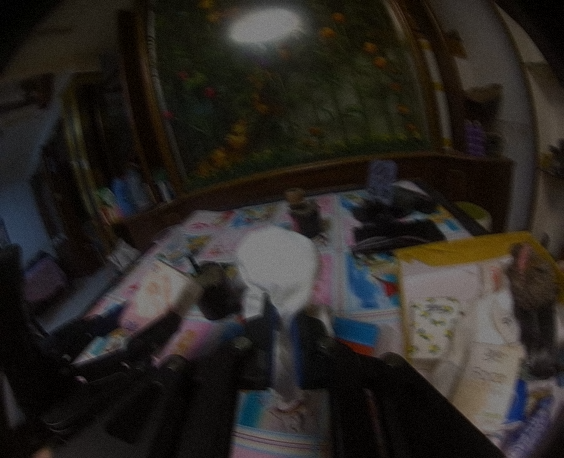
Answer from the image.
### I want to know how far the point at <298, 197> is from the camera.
0.388 m

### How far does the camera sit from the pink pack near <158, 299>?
0.155 m

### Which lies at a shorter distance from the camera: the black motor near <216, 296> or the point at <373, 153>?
the black motor near <216, 296>

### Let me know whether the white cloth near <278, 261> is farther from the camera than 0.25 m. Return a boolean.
false

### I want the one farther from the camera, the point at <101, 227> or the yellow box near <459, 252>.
the point at <101, 227>

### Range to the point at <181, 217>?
1.552 m

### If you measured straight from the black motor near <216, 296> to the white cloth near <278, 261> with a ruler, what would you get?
0.173 m

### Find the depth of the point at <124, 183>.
1.447 m

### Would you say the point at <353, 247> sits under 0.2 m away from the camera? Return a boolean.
false

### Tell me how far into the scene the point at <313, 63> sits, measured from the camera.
0.951 m

